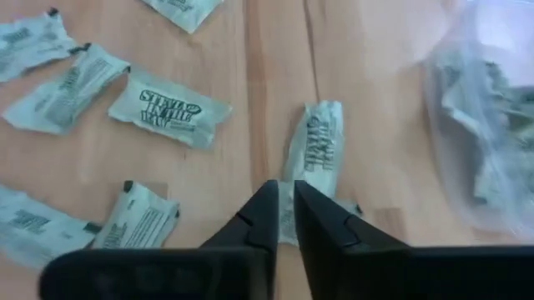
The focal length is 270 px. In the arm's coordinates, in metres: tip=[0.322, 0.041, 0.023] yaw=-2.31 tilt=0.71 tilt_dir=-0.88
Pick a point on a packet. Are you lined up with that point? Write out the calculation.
Packet: pixel (156, 104)
Going straight down, the gripper lands at: (276, 206)
Error right in the picture ≈ -0.066 m
Error up in the picture ≈ 0.052 m
Picture right, in the arm's axes = (cos(yaw), sin(yaw)) = (cos(-2.31), sin(-2.31)) = (-0.674, -0.739)
Picture up, in the arm's axes = (-sin(yaw), cos(yaw)) = (0.739, -0.674)
Move = error right × picture right + error up × picture up = -0.066 × (-0.674, -0.739) + 0.052 × (0.739, -0.674) = (0.083, 0.014) m
Goal = tip + move = (0.322, 0.041) + (0.083, 0.014) = (0.405, 0.055) m
Distance to move = √(0.083² + 0.014²) = 0.084 m
Lined up (within 0.02 m)? 0.084 ≥ 0.02, so no
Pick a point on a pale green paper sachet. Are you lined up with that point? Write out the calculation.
Pale green paper sachet: pixel (188, 12)
Going straight down, the gripper lands at: (276, 206)
Error right in the picture ≈ -0.057 m
Error up in the picture ≈ 0.117 m
Picture right, in the arm's axes = (cos(yaw), sin(yaw)) = (cos(-2.31), sin(-2.31)) = (-0.674, -0.739)
Picture up, in the arm's axes = (-sin(yaw), cos(yaw)) = (0.739, -0.674)
Move = error right × picture right + error up × picture up = -0.057 × (-0.674, -0.739) + 0.117 × (0.739, -0.674) = (0.125, -0.037) m
Goal = tip + move = (0.322, 0.041) + (0.125, -0.037) = (0.447, 0.004) m
Distance to move = √(0.125² + (-0.037)²) = 0.130 m
Lined up (within 0.02 m)? 0.130 ≥ 0.02, so no
